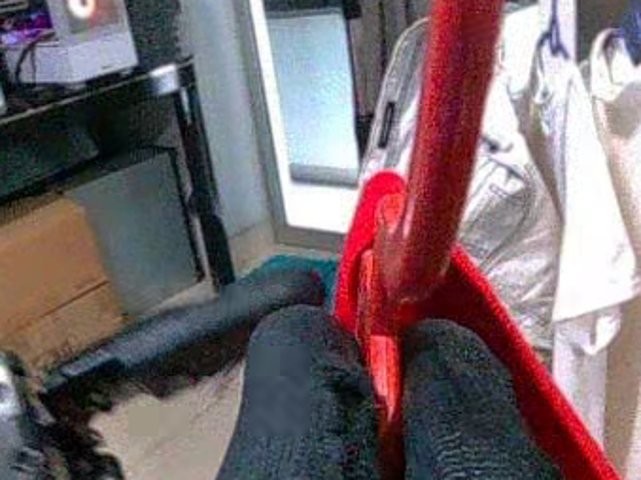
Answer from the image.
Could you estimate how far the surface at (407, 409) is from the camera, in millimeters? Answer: 74mm
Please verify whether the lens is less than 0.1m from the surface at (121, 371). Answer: No
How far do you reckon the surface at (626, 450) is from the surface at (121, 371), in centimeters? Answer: 73.6cm
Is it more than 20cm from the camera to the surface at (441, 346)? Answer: No
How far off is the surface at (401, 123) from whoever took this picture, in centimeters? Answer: 92.4cm
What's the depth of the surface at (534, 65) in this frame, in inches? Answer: 31.8in
